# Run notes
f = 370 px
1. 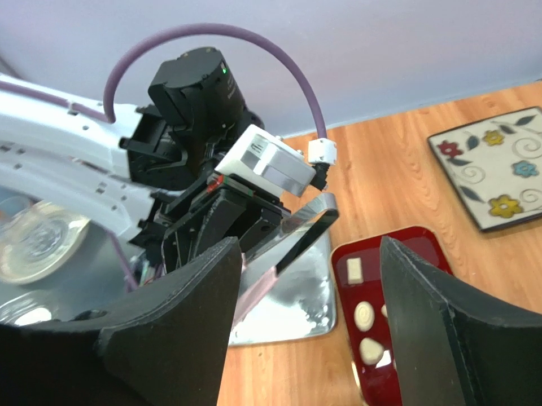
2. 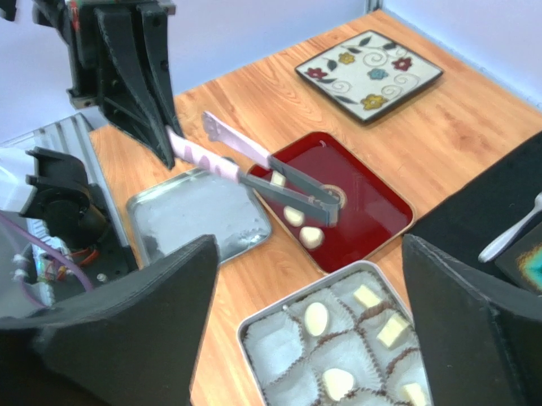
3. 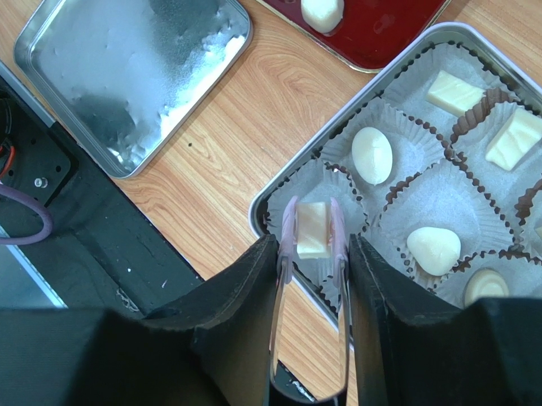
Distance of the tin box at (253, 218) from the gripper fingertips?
approx. 9.9 centimetres
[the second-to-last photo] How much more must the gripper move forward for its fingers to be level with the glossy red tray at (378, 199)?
approx. 27.5 centimetres
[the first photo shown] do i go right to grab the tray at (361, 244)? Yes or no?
yes
